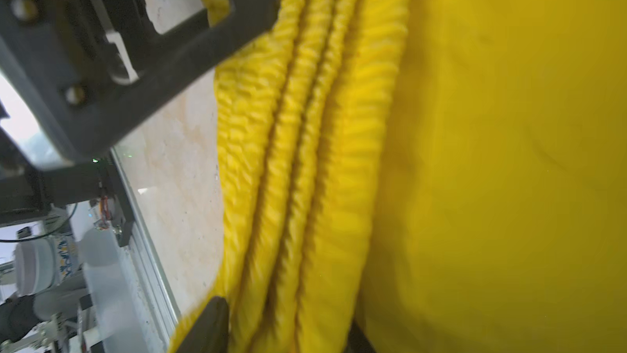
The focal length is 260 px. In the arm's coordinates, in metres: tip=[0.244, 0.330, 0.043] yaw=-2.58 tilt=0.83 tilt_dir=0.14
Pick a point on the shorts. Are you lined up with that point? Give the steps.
Shorts: at (515, 145)
Spot straight below the gripper: (291, 298)
Error right in the picture ≈ 0.054 m
Error up in the picture ≈ 0.056 m
Picture right, in the arm's axes = (cos(yaw), sin(yaw)) = (cos(-2.58), sin(-2.58)) = (-0.846, -0.533)
Picture up, in the arm's axes = (-sin(yaw), cos(yaw)) = (0.533, -0.846)
Move = error right × picture right + error up × picture up = 0.054 × (-0.846, -0.533) + 0.056 × (0.533, -0.846) = (-0.016, -0.076) m
Target = tip + move = (0.244, 0.330) + (-0.016, -0.076) = (0.228, 0.254) m
Distance to move = √((-0.016)² + (-0.076)²) = 0.078 m
Lined up (within 0.02 m)? 0.078 ≥ 0.02, so no
